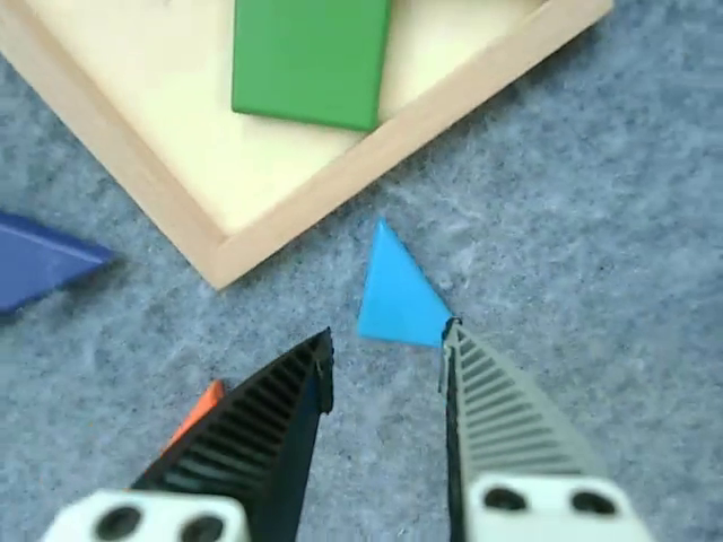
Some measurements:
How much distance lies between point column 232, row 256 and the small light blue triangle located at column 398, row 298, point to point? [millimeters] 48
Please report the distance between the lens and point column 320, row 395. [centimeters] 11.8
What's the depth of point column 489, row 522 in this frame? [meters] 0.069
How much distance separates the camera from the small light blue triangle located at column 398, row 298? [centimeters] 14.4
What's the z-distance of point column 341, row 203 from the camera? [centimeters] 14.3
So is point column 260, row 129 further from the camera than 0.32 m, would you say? No
